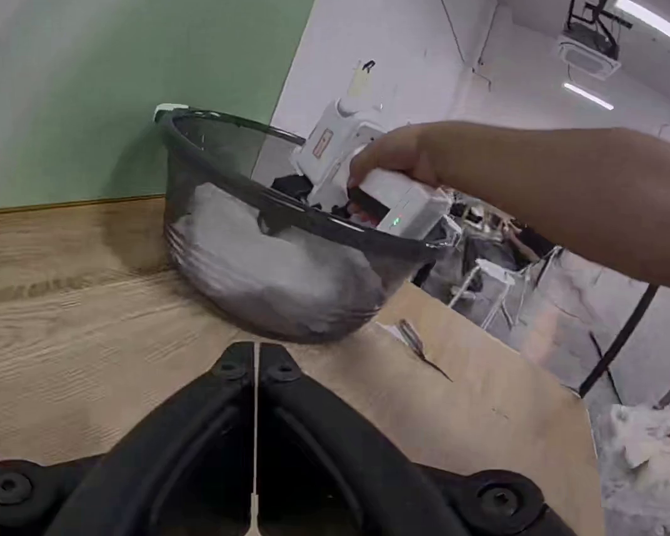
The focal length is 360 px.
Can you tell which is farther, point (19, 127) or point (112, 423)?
point (19, 127)

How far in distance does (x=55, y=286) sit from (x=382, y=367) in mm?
344

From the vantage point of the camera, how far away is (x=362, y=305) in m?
0.37

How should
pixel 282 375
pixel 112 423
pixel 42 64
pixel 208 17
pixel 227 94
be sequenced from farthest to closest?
1. pixel 227 94
2. pixel 208 17
3. pixel 42 64
4. pixel 112 423
5. pixel 282 375

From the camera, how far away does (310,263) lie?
11.53 inches

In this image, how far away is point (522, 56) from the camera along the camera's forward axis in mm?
6588

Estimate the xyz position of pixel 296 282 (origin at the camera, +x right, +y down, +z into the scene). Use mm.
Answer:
(-33, 13, 309)

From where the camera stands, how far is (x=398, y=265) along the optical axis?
1.055 feet

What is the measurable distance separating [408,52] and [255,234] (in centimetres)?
474.7

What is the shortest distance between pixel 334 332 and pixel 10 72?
16.88 inches

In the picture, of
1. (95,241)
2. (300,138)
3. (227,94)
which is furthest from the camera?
(300,138)

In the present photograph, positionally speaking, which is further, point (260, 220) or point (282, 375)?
point (260, 220)

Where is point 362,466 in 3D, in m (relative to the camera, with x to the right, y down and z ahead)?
(0.007, 0.039, 0.064)

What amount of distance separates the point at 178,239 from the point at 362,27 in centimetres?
188.2

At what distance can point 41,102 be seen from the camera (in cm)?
24.7

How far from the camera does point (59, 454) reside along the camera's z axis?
0.504 ft

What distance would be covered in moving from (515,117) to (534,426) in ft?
27.72

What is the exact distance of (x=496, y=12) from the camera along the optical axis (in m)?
6.54

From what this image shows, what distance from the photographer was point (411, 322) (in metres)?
0.52

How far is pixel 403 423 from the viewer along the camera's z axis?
33.2 centimetres

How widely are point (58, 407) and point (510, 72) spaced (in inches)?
359.35

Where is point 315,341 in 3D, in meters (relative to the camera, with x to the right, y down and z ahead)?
(-0.019, 0.079, 0.380)

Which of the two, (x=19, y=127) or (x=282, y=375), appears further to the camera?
(x=19, y=127)
